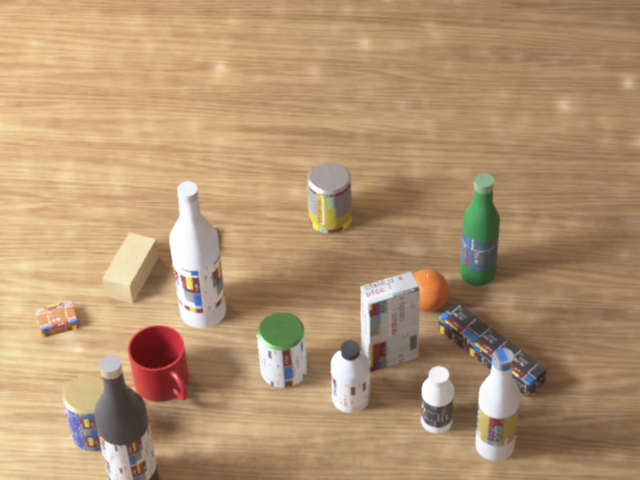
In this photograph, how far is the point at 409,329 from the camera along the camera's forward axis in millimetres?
2652

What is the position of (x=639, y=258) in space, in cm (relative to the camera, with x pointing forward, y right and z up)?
(284.1, 54.1, -3.1)

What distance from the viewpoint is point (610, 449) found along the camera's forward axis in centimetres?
259.5

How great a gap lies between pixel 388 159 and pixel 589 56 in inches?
18.23

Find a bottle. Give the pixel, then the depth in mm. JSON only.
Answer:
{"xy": [350, 378], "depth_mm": 2583}

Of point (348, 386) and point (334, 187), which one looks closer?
point (348, 386)

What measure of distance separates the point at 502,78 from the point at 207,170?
58.5 cm

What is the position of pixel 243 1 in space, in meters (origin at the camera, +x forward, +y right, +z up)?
(3.291, -0.150, 0.468)

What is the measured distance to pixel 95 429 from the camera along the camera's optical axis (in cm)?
257.1

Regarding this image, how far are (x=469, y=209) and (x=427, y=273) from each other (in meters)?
0.130

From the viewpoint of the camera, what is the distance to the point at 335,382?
8.567ft

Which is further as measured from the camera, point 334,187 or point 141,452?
point 334,187

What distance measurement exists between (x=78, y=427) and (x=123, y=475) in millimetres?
118

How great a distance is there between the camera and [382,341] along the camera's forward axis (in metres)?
2.651

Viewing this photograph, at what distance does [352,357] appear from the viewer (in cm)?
256.6

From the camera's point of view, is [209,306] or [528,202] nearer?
[209,306]

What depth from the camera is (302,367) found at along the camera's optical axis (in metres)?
2.669

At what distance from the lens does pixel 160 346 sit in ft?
8.883
